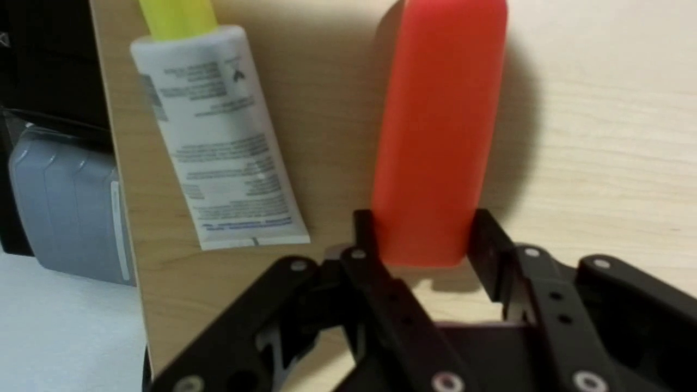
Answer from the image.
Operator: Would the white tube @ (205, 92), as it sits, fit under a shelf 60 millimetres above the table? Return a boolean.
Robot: true
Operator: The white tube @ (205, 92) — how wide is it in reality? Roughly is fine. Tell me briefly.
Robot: Maybe 42 millimetres.
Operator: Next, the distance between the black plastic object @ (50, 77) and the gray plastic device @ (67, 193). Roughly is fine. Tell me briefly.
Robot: They're about 245 millimetres apart.
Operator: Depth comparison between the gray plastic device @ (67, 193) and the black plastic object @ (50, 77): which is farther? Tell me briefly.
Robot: My answer is the gray plastic device.
